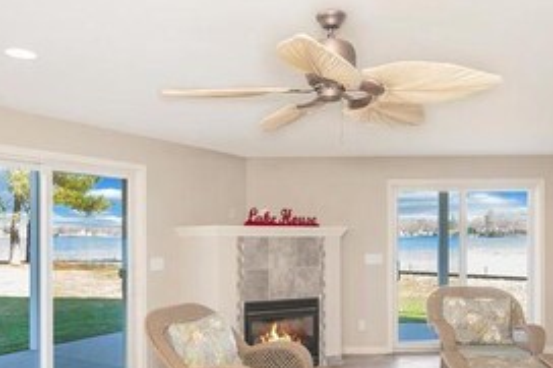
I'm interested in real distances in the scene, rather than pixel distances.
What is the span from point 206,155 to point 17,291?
2321 millimetres

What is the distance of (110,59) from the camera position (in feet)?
10.4

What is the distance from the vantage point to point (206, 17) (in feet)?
8.39

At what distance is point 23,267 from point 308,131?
286 cm

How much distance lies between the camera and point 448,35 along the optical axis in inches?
105

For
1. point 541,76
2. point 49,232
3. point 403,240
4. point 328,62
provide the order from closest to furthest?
point 328,62 → point 541,76 → point 49,232 → point 403,240

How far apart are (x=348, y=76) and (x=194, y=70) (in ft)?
4.61

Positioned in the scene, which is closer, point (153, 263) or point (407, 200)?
point (153, 263)

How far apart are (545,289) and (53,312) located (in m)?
5.43

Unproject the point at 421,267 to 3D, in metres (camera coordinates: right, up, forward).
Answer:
(1.89, -1.10, 6.60)

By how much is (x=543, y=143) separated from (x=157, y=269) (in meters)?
4.17

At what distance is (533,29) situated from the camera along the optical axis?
2.62m

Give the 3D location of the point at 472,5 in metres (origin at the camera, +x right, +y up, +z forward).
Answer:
(0.85, 0.75, 2.36)

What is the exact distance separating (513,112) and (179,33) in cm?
280

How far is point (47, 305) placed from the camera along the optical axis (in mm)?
4312

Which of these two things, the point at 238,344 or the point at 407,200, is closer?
the point at 238,344

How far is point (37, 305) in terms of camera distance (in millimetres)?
4467

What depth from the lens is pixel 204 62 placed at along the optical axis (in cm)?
314

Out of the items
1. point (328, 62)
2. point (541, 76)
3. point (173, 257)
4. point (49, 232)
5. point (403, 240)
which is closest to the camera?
point (328, 62)

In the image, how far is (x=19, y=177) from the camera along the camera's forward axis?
4692mm

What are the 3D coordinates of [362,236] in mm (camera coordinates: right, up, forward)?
(1084, -686, 6402)

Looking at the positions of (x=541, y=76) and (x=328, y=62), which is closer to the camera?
(x=328, y=62)

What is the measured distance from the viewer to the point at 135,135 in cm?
514
